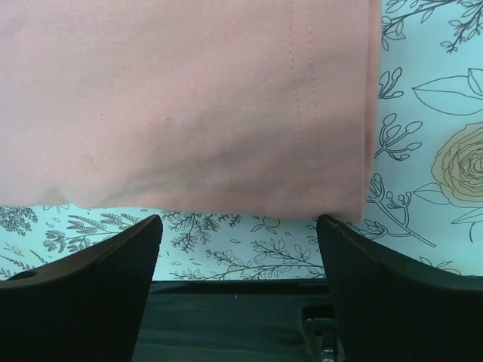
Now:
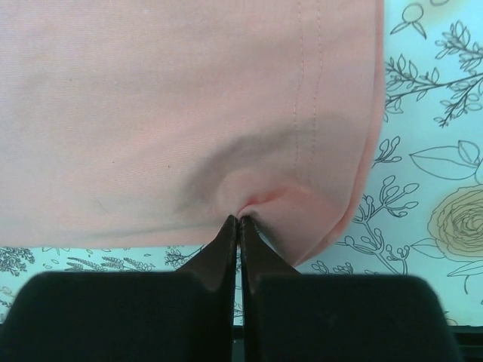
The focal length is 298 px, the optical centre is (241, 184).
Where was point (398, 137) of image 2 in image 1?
[399, 68]
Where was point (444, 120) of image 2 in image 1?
[453, 44]
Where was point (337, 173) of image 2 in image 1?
[333, 113]
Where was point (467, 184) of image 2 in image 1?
[476, 120]
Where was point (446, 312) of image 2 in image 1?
[449, 262]
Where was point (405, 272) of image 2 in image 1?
[407, 221]
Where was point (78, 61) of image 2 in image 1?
out of view
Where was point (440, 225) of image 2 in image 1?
[445, 167]
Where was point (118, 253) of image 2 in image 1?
[115, 210]
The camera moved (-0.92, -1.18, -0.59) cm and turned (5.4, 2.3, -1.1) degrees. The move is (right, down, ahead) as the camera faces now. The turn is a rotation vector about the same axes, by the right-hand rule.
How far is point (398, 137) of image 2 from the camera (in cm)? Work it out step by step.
Same point in image 1: (399, 68)
Lens distortion: small
With the camera's turn undone = (399, 68) rotated by (-5.4, -2.3, 1.1) degrees = (381, 104)
Parallax in y = 104 - 137 = -33 px
Pixels from centre = 104 - 184 = -80 px
Depth = (focal length * move down - pixels from centre * move ahead) / parallax = (298 * (-1.18) - (-80) * (-0.59)) / (-33) = (-351.64 - 47.2) / (-33) = -398.84 / (-33) = 12.1 cm
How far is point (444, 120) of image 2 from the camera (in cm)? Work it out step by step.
Same point in image 1: (453, 44)
Lens distortion: small
With the camera's turn undone = (453, 44) rotated by (-5.4, -2.3, 1.1) degrees = (430, 84)
Parallax in y = 84 - 120 = -36 px
Pixels from centre = 84 - 184 = -100 px
Depth = (focal length * move down - pixels from centre * move ahead) / parallax = (298 * (-1.18) - (-100) * (-0.59)) / (-36) = (-351.64 - 59) / (-36) = -410.64 / (-36) = 11.4 cm
